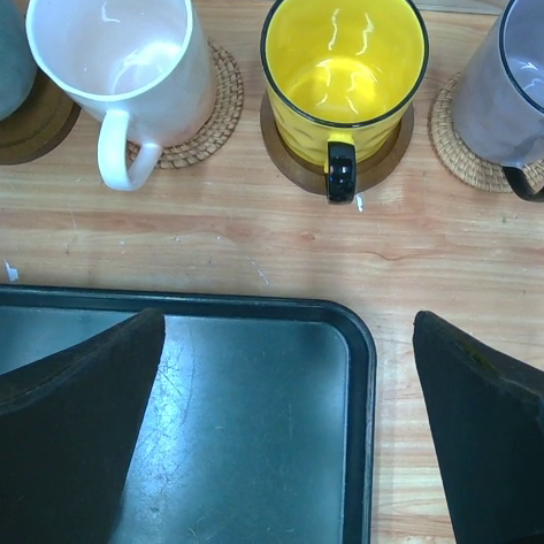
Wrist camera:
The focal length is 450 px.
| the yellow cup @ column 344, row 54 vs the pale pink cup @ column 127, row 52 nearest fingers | the yellow cup |
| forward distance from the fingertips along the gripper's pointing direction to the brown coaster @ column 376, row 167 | 18 centimetres |
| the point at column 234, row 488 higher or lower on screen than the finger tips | lower |
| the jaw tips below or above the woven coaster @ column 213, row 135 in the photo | below |
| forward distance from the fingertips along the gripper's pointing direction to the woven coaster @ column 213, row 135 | 20 centimetres |
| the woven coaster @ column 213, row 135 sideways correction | 6 centimetres left |
